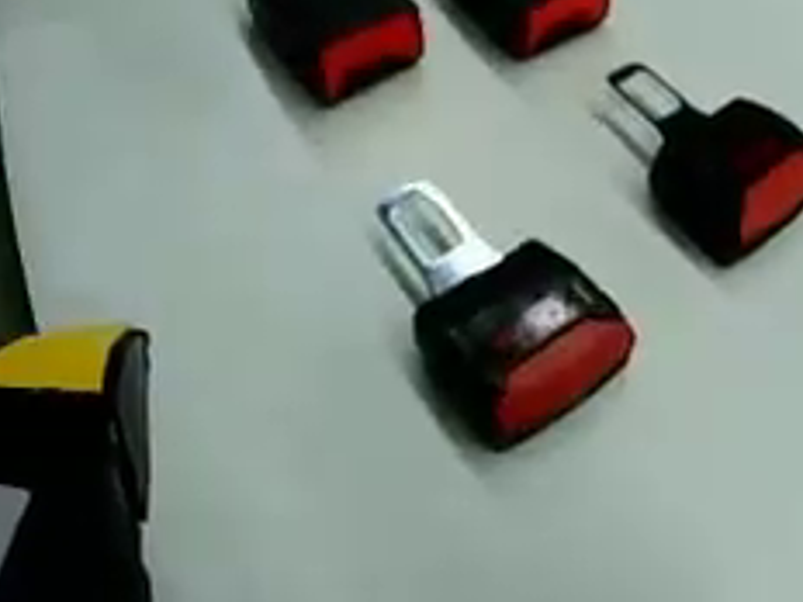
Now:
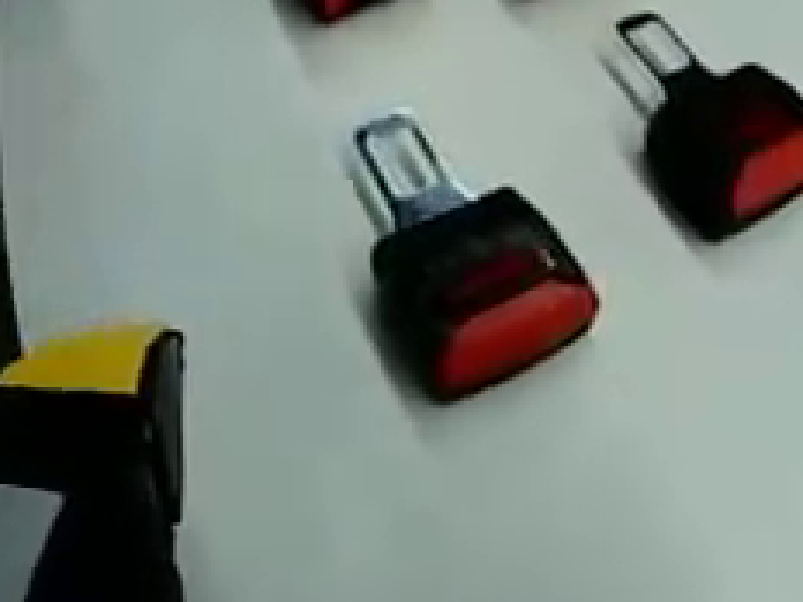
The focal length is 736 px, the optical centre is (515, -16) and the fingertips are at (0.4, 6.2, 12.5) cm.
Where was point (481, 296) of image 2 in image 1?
[525, 344]
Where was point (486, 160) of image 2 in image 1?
[503, 219]
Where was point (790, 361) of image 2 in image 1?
out of view
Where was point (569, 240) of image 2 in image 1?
[599, 281]
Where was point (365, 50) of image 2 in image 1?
[370, 127]
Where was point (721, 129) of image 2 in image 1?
[720, 163]
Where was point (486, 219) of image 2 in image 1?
[517, 273]
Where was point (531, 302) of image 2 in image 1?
[572, 343]
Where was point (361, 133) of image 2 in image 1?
[383, 207]
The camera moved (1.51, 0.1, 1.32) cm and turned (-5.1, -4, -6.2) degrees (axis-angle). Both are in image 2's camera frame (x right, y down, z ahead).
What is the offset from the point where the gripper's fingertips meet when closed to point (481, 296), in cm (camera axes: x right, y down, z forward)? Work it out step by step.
Same point in image 1: (525, 344)
Lens distortion: large, but it has little effect on this depth
With the camera's turn undone = (525, 344) rotated by (5.1, 4, 6.2) degrees = (541, 268)
Disparity in x = 541 - 481 = 60 px
Pixels from centre = 541 - 515 = 26 px
Depth = (focal length * move right - pixels from centre * move ahead) / disparity = (736 * 1.51 - 26 * 1.32) / 60 = (1111.36 - 34.32) / 60 = 1077.04 / 60 = 18.0 cm
Right of the camera: about -0.9 cm
Down from the camera: about 8.1 cm
From the fingertips = (right, down, depth) - fingertips = (-0.9, 8.1, 18.0) - (0.4, 6.2, 12.5) = (-1.3, 1.9, 5.5) cm
Is that point where the fingertips would close? no
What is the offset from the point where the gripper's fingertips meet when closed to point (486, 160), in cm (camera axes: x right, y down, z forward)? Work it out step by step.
Same point in image 1: (503, 219)
Lens distortion: small
With the camera's turn undone = (503, 219) rotated by (5.1, 4, 6.2) degrees = (533, 149)
Disparity in x = 533 - 486 = 47 px
Pixels from centre = 533 - 515 = 18 px
Depth = (focal length * move right - pixels from centre * move ahead) / disparity = (736 * 1.51 - 18 * 1.32) / 47 = (1111.36 - 23.76) / 47 = 1087.6 / 47 = 23.1 cm
Right of the camera: about -1.0 cm
Down from the camera: about 5.7 cm
From the fingertips = (right, down, depth) - fingertips = (-1.0, 5.7, 23.1) - (0.4, 6.2, 12.5) = (-1.4, -0.5, 10.6) cm
Is that point where the fingertips would close? no
